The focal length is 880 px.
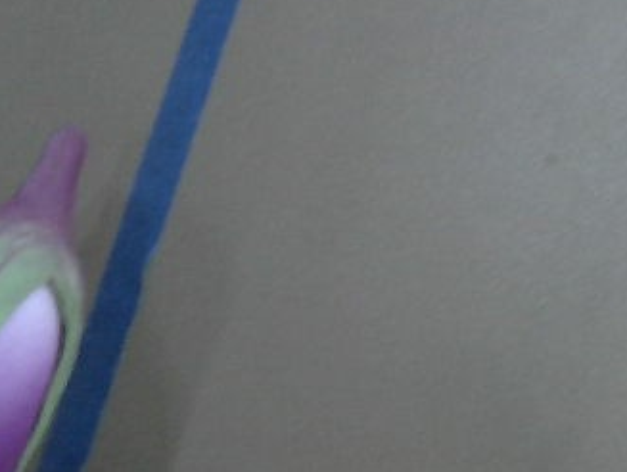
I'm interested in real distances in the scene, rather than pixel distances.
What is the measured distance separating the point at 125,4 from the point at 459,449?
144mm

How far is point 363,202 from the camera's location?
0.23 m

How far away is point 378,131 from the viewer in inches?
9.28

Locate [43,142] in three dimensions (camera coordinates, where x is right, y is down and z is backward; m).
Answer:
(-0.068, -0.023, -0.229)

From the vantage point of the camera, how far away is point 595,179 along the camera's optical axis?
236 millimetres

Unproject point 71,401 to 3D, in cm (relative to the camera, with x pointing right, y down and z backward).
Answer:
(-5.8, 4.0, -21.2)

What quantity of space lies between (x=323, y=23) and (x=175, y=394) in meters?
0.10

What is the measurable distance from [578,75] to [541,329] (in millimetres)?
71

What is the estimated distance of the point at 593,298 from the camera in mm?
228

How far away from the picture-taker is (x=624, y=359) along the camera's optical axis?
224 mm

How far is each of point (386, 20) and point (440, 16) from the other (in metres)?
0.01

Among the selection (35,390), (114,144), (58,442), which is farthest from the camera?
(114,144)

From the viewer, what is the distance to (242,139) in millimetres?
233

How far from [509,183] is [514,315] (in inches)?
1.39

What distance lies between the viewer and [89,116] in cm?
23.1

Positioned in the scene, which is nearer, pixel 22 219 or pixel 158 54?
pixel 22 219

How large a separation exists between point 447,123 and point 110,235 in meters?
0.09

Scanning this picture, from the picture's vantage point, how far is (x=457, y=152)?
23.6 centimetres

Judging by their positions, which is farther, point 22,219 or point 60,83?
point 60,83

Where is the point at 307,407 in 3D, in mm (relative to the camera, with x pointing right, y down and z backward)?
(-1, 42, -216)

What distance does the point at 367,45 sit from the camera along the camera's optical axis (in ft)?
0.79

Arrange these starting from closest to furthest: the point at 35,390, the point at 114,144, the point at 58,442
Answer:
the point at 35,390 → the point at 58,442 → the point at 114,144
